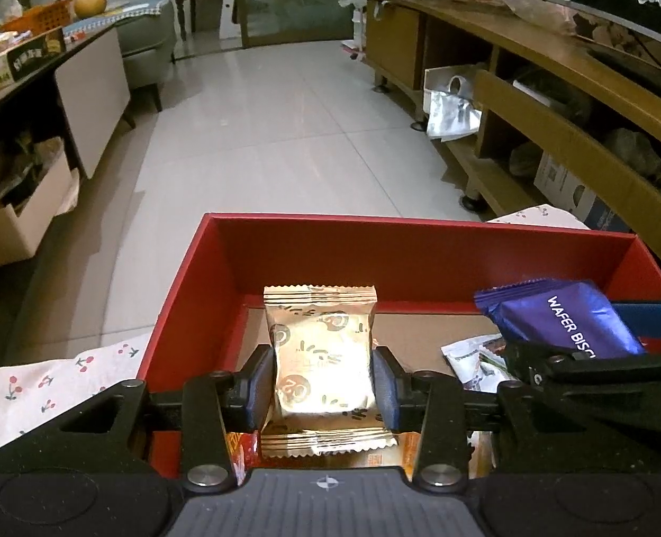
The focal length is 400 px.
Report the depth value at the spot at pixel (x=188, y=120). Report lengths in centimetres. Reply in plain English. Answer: The z-distance from the camera to the spot at pixel (x=188, y=120) is 121.1 centimetres.
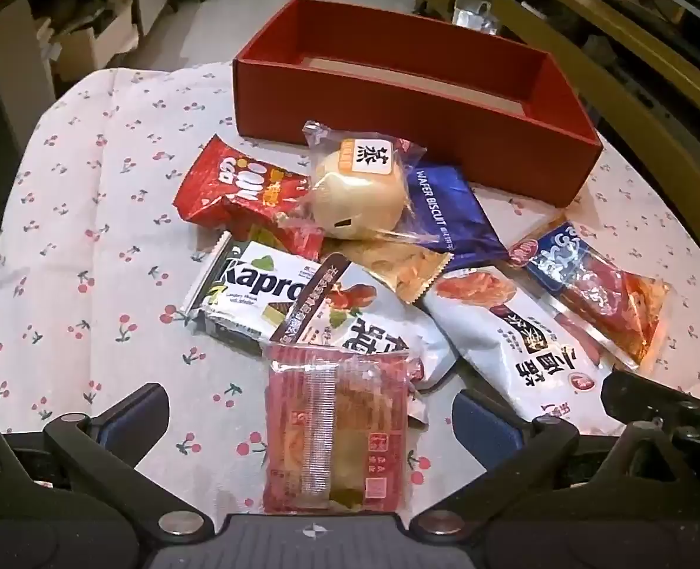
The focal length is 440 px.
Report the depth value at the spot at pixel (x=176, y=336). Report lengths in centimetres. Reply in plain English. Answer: The z-distance from the camera to the spot at pixel (x=176, y=336) is 22.0 centimetres.
